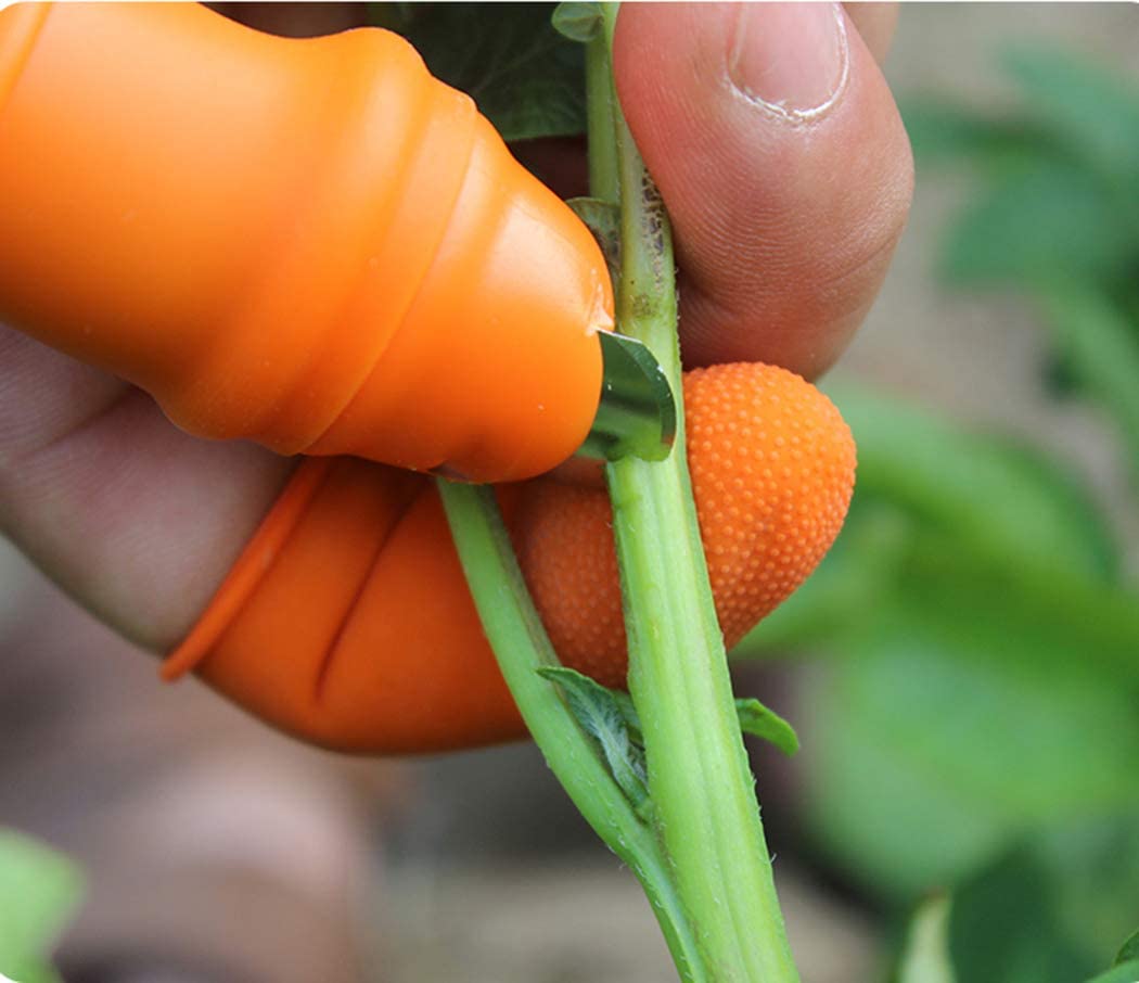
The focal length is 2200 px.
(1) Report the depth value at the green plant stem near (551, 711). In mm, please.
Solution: Its depth is about 154 millimeters.
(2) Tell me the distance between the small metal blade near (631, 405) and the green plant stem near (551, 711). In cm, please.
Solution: ~2.3 centimeters
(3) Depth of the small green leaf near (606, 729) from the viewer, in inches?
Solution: The small green leaf near (606, 729) sits about 6.0 inches away.
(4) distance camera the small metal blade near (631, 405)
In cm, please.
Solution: I'd estimate 14.8 centimeters.
